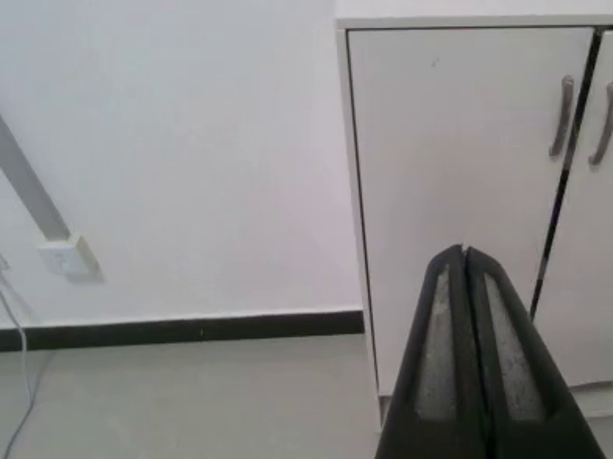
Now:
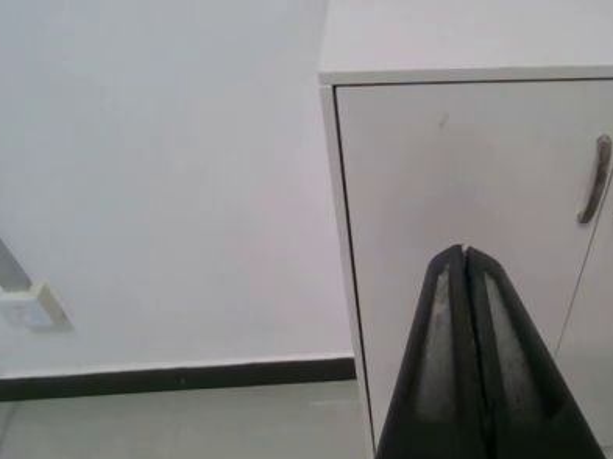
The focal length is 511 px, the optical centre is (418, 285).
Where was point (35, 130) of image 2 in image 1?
[84, 90]
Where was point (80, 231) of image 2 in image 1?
[117, 185]
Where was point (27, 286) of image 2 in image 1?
[66, 235]
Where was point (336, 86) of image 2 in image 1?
[348, 30]
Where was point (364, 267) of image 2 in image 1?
[371, 194]
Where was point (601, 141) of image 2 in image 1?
[565, 82]
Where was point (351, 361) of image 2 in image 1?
[360, 316]
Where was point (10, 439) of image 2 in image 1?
[47, 381]
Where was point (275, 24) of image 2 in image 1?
out of view
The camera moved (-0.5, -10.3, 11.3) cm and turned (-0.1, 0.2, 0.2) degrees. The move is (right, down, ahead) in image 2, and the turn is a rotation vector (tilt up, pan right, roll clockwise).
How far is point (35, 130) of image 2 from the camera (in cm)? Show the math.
Same point in image 1: (84, 90)
Lens distortion: small
Corrected for the turn = (84, 90) rotated by (0.1, -0.2, -0.2) degrees = (81, 90)
Disparity in x = 81 - 35 = 46 px
Pixels from centre = 81 - 418 = -337 px
Depth = (focal length * move right - pixels from centre * move ahead) / disparity = (511 * (-0.5) - (-337) * 11.3) / 46 = (-255.5 - (-3808.1)) / 46 = 3552.6 / 46 = 77.2 cm
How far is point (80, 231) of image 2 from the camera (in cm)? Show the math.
Same point in image 1: (117, 185)
Lens distortion: small
Corrected for the turn = (117, 185) rotated by (0.1, -0.2, -0.2) degrees = (114, 185)
Disparity in y = 185 - 231 = -46 px
Pixels from centre = 185 - 285 = -100 px
Depth = (focal length * move down - pixels from centre * move ahead) / disparity = (511 * (-10.3) - (-100) * 11.3) / (-46) = (-5263.3 - (-1130)) / (-46) = -4133.3 / (-46) = 89.9 cm
